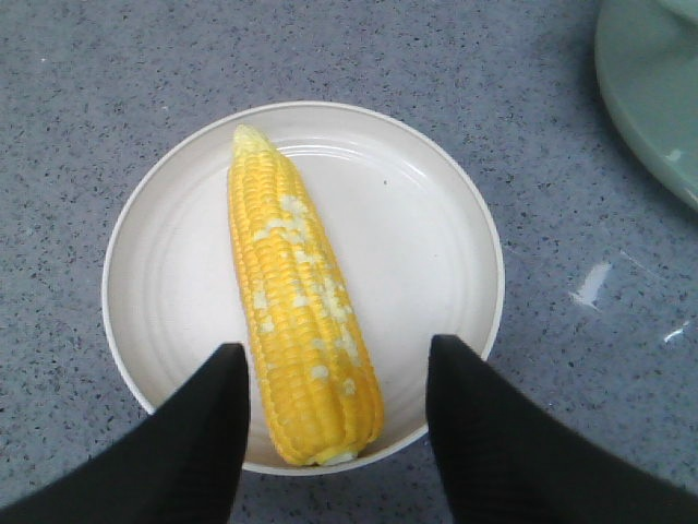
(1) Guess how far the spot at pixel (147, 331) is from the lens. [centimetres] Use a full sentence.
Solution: From where the picture was taken, the spot at pixel (147, 331) is about 25.6cm away.
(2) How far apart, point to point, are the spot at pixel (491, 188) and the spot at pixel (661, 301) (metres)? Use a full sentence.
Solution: In the real scene, the spot at pixel (491, 188) and the spot at pixel (661, 301) are separated by 0.103m, point to point.
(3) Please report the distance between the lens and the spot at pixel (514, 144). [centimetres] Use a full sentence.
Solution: The estimated depth of the spot at pixel (514, 144) from the camera is 32.0cm.
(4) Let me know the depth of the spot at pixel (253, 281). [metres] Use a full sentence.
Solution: The camera is separated from the spot at pixel (253, 281) by 0.234m.
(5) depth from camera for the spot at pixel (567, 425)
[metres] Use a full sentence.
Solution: The distance from the camera to the spot at pixel (567, 425) is 0.251m.
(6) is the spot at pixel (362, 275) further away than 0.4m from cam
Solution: no
